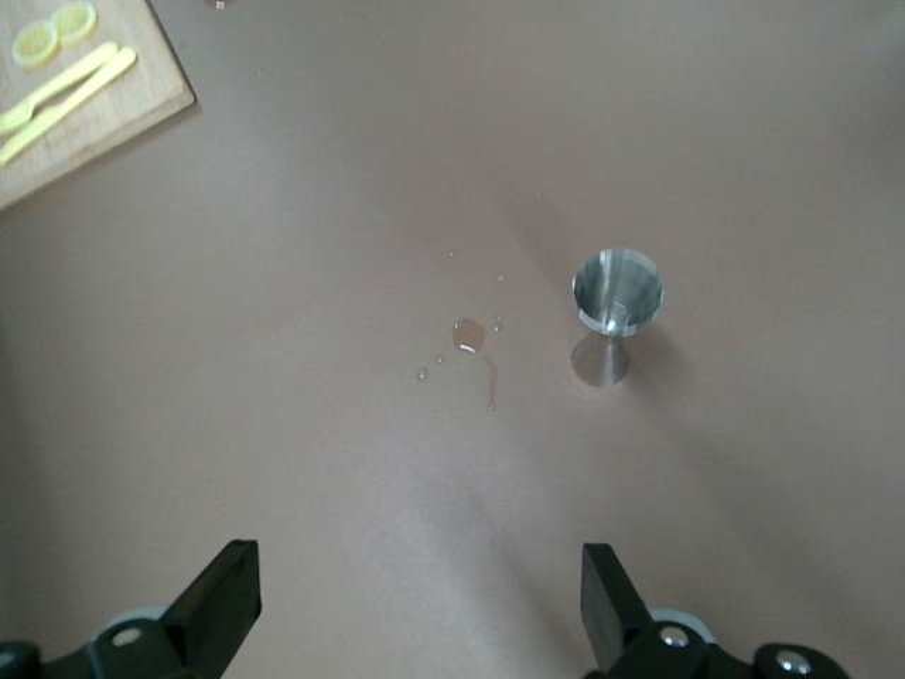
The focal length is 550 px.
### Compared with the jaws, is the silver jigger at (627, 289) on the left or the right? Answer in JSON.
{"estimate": "right"}

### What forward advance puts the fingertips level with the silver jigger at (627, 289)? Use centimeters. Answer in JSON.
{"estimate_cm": 14.9}

